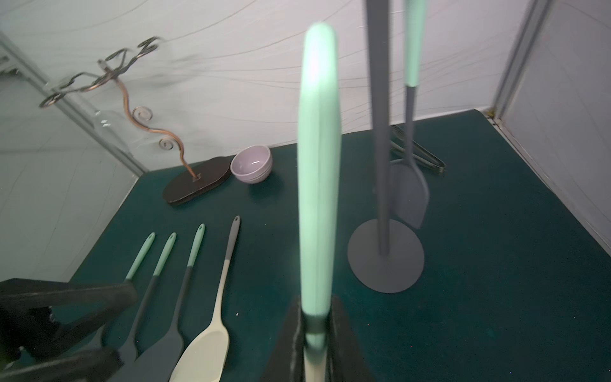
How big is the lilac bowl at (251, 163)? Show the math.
Physical span ≈ 12.2 cm
Opposite edges: (230, 169), (272, 160)
Span in the image = sqrt((272 - 230)^2 + (169 - 160)^2) = 43 px
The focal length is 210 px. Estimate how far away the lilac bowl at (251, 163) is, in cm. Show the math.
Depth = focal length * physical span / span in the image = 210 * 12.2 / 43 = 59.6 cm
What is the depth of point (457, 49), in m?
0.509
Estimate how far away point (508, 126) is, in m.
0.562
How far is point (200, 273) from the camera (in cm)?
47.9
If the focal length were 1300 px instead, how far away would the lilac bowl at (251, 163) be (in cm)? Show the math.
Depth = focal length * physical span / span in the image = 1300 * 12.2 / 43 = 368.8 cm
